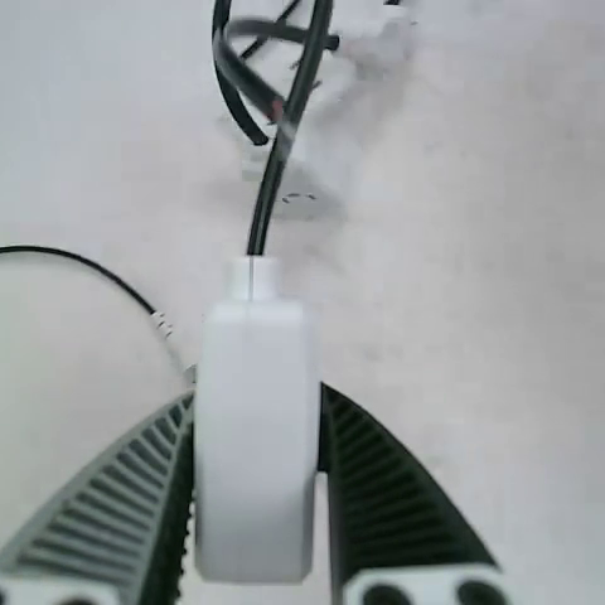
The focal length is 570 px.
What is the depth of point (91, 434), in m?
0.294
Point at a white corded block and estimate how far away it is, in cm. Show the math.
Location: (257, 396)
Edge pixels: (194, 420), (318, 420)
Apparent span = 318 - 194 = 124 px
Physical span ~ 2.4 cm
Depth = focal length * physical span / apparent span = 570 * 2.4 / 124 = 11.0 cm
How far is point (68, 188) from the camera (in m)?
0.289
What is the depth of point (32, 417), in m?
0.303
